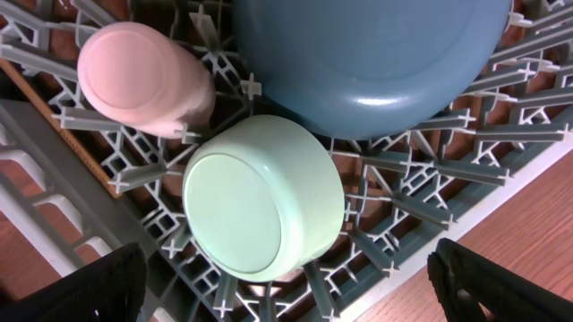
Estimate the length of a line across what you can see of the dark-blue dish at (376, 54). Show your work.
Actual size: about 15.9 cm
Opposite edges: (252, 70), (480, 70)
Apparent size = 480 - 252 = 228 px
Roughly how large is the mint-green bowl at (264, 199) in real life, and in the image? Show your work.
Actual size: about 10.8 cm
Opposite edges: (193, 236), (331, 160)
Apparent size = sqrt((331 - 193)^2 + (236 - 160)^2) = 158 px
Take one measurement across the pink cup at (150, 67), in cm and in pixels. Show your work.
Actual size: about 5.6 cm
Opposite edges: (128, 124), (164, 35)
Apparent size = sqrt((164 - 128)^2 + (124 - 35)^2) = 96 px
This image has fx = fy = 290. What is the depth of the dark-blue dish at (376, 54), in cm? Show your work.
Depth = focal length * actual size / apparent size = 290 * 15.9 / 228 = 20.2 cm
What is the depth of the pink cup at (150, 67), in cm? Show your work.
Depth = focal length * actual size / apparent size = 290 * 5.6 / 96 = 16.9 cm
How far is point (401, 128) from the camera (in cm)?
21.2
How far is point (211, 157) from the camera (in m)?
0.181
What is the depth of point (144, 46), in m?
0.161
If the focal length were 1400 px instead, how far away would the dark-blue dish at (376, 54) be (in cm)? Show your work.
Depth = focal length * actual size / apparent size = 1400 * 15.9 / 228 = 97.6 cm
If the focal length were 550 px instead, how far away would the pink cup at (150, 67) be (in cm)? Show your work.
Depth = focal length * actual size / apparent size = 550 * 5.6 / 96 = 32.1 cm
